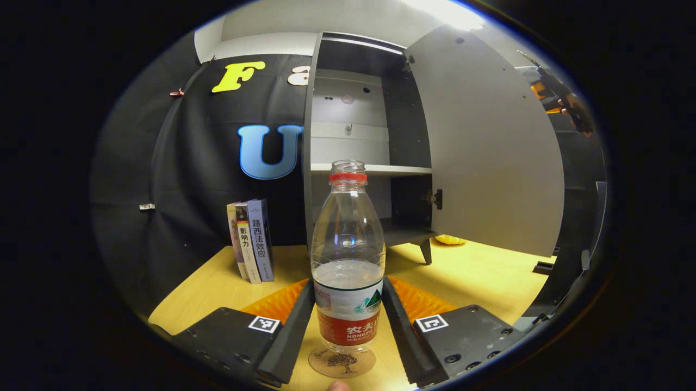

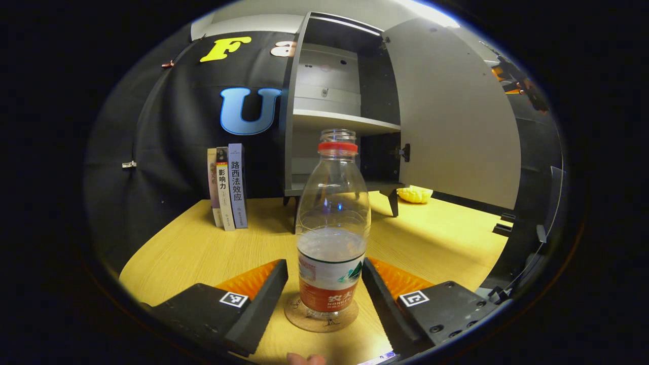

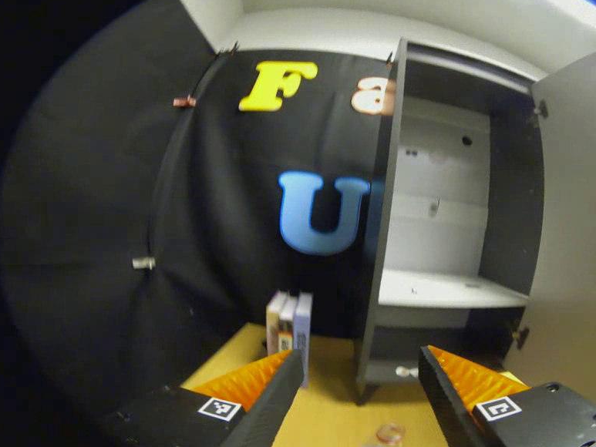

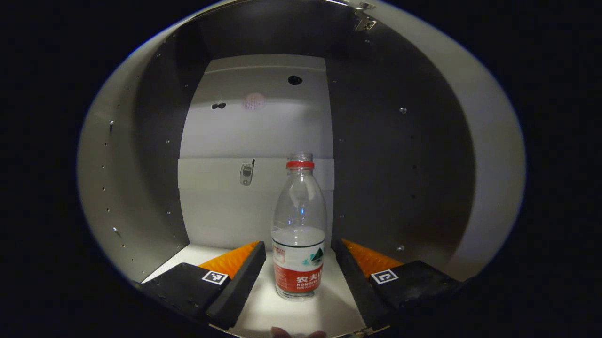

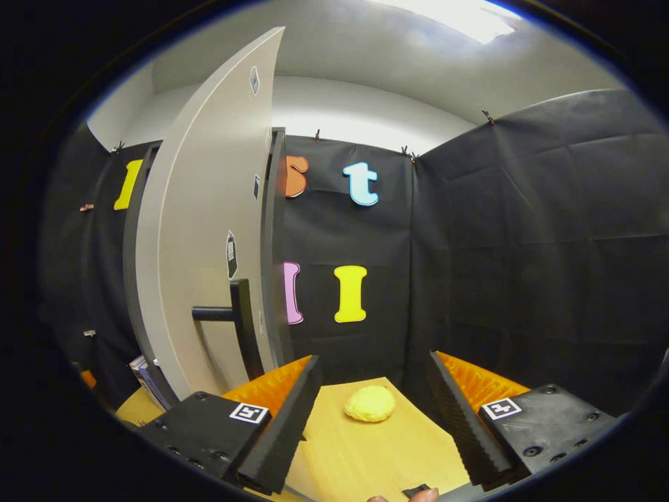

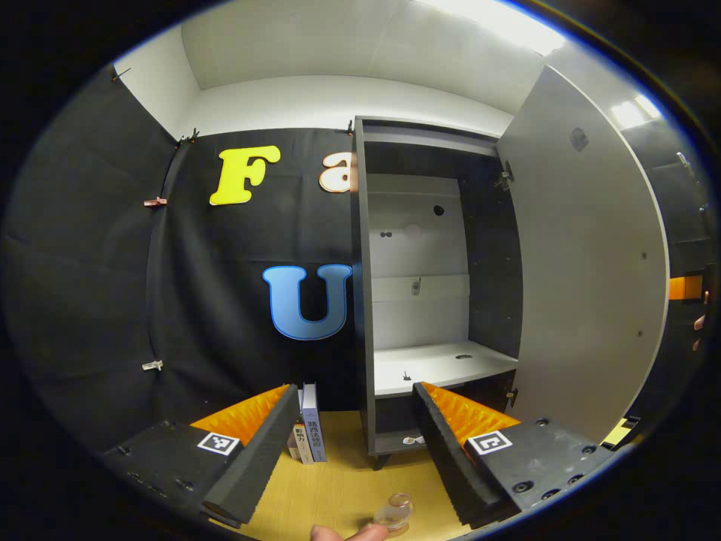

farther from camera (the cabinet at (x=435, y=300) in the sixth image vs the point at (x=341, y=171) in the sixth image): the point at (x=341, y=171) in the sixth image
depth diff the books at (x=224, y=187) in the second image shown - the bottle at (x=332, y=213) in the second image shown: 23.3cm
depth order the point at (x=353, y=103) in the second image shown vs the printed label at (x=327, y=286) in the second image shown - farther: the point at (x=353, y=103) in the second image shown
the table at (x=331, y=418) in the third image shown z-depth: 37.3cm
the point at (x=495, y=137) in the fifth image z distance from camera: 17.0cm
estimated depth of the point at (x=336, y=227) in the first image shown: 12.7cm
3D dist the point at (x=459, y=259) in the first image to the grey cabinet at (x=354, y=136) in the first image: 67.0cm
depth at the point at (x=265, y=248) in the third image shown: 83.9cm
